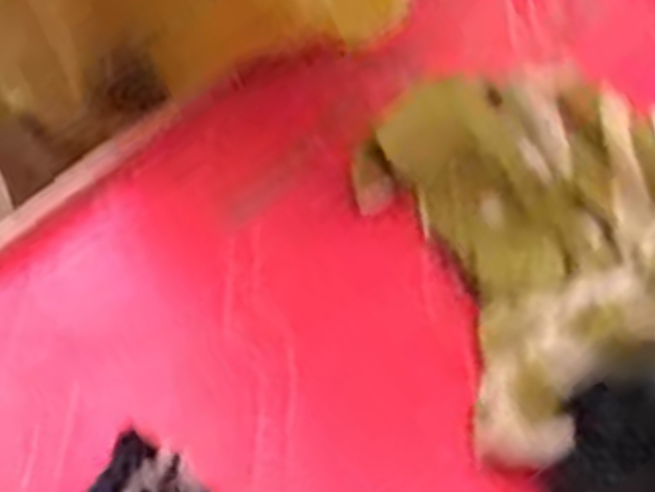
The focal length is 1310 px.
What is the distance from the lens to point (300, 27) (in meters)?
0.74

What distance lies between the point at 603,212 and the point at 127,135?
0.28m

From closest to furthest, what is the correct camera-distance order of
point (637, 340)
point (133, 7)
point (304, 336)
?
point (637, 340), point (304, 336), point (133, 7)

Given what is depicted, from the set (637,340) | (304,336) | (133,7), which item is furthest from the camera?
(133,7)

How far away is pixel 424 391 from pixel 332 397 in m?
0.05

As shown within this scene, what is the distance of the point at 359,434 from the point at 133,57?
279mm

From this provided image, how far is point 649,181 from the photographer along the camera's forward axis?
72.8 cm

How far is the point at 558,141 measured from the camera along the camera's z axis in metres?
0.75

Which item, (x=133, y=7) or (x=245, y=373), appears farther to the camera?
(x=133, y=7)

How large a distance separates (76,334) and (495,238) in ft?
0.80

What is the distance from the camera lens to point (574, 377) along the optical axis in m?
0.63

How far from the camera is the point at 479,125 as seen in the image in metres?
0.78

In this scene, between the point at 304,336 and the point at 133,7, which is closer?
the point at 304,336

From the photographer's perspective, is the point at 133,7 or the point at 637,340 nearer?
the point at 637,340

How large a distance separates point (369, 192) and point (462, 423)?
0.558 feet

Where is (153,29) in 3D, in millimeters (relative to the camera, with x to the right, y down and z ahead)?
(-98, -122, 772)

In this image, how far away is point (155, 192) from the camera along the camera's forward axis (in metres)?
0.79

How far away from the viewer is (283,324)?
696 mm

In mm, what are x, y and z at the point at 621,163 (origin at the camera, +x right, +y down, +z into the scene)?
(168, -47, 747)

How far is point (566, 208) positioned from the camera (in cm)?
73.1

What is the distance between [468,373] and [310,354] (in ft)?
0.27

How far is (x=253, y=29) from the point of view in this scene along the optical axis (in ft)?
2.43

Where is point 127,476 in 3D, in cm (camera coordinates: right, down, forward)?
(-9.1, 10.5, 59.4)
